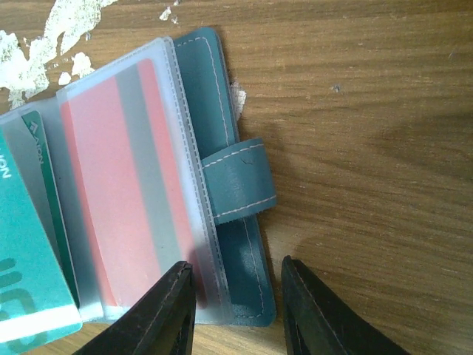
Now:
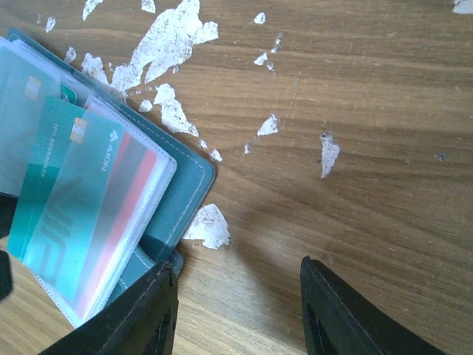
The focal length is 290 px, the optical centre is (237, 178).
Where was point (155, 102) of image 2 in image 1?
[73, 73]
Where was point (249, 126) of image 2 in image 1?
hidden
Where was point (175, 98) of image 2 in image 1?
[91, 66]
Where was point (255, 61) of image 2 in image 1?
[160, 17]
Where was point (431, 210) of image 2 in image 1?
[333, 142]
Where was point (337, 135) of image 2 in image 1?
[242, 81]
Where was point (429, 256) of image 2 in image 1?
[335, 188]
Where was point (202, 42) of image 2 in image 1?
[109, 4]
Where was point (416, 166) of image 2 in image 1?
[316, 101]
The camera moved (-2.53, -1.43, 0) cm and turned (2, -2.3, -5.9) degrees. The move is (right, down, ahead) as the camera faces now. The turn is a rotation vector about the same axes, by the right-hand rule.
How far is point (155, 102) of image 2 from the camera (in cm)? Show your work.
In image 1: (73, 73)
Lens distortion: small
With the camera's turn undone = (73, 73) rotated by (-2, 2.3, 5.9) degrees = (101, 71)
Shift in x = 101 - 155 = -54 px
Pixels from centre = 101 - 237 = -136 px
Depth = (focal length * move right - pixels from centre * move ahead) / shift = (290 * (-2.53) - (-136) * 0) / (-54) = (-733.7 - 0) / (-54) = -733.7 / (-54) = 13.6 cm
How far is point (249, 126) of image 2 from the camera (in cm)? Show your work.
In image 1: hidden, so can't triangulate
Depth ~ 11.2 cm
